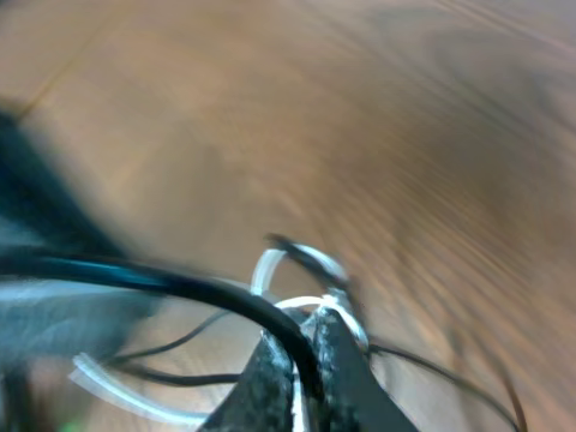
### How far from the camera would you say the surface at (559, 181) is?
31.2 centimeters

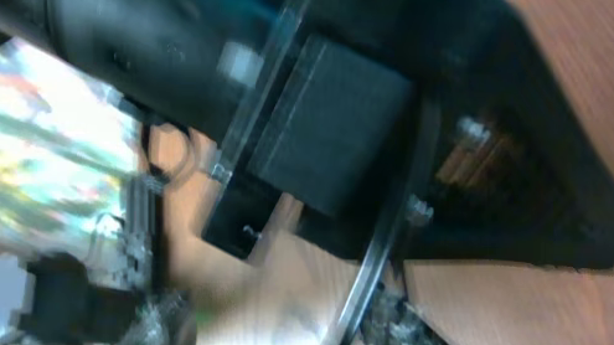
### How far from the camera would you say the surface at (500, 196) is?
10.7 centimeters

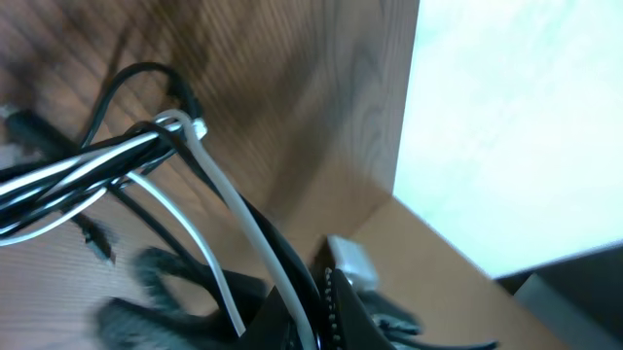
### How far from the camera would you say the surface at (314, 144) is?
42.1 centimeters

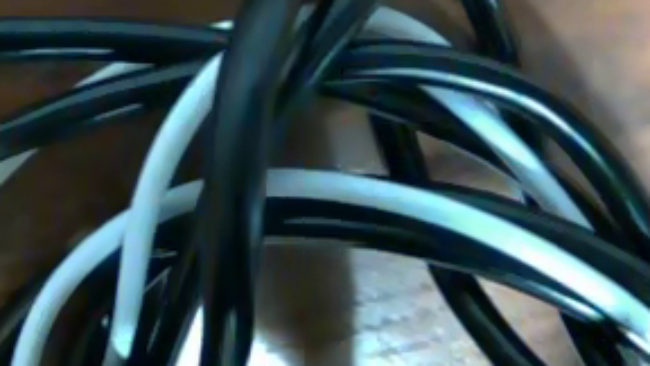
### How far from the camera would you say the surface at (391, 220) is?
8.3 centimeters

